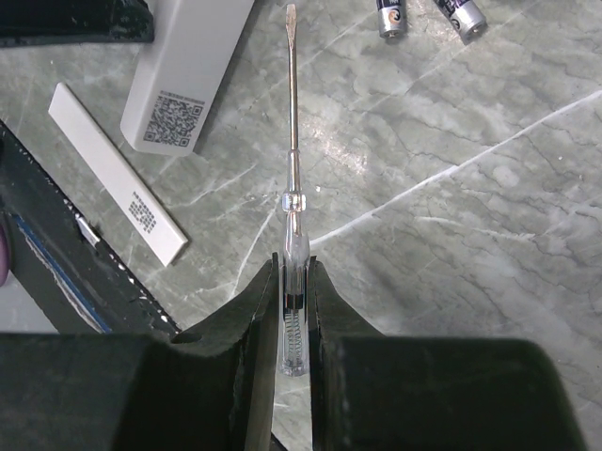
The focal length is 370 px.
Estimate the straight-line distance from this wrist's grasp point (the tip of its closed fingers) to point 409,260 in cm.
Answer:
5.8

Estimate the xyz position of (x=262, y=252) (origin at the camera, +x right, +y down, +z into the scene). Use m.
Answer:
(-0.025, 0.016, 0.210)

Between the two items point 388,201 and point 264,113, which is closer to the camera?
point 388,201

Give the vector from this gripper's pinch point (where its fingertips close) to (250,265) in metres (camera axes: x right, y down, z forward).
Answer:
(-0.028, 0.006, 0.067)

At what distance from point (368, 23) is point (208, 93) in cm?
8.7

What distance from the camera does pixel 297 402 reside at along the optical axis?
222 mm

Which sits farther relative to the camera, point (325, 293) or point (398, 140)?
point (398, 140)

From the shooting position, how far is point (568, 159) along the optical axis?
0.137 meters

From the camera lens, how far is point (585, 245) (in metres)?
0.140

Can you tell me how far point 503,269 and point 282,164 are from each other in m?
0.114

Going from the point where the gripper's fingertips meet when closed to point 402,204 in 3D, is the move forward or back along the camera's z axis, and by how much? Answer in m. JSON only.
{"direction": "forward", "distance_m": 0.019}

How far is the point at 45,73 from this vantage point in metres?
0.268

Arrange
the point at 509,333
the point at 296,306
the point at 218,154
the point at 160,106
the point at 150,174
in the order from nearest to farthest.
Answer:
the point at 296,306
the point at 509,333
the point at 160,106
the point at 218,154
the point at 150,174

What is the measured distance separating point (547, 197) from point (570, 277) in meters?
0.033

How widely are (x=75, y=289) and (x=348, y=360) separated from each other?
0.336 metres

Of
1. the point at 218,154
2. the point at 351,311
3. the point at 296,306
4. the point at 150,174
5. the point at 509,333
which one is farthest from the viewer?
the point at 150,174

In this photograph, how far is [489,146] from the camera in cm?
14.8

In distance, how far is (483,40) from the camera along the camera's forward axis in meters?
0.141

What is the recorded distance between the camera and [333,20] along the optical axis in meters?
0.165

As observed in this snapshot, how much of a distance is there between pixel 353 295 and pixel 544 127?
0.364ft

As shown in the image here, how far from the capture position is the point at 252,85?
7.53 inches

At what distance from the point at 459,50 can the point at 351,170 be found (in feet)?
0.218

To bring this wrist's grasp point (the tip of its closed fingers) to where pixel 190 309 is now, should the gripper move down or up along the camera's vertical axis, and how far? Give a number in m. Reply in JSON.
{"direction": "down", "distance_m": 0.039}

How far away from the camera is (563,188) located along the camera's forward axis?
13.9 centimetres

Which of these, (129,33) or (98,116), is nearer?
(129,33)

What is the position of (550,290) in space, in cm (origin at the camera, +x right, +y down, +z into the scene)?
(9.8, 2.7, 14.8)

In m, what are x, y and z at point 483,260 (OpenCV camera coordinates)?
(0.075, 0.016, 0.158)
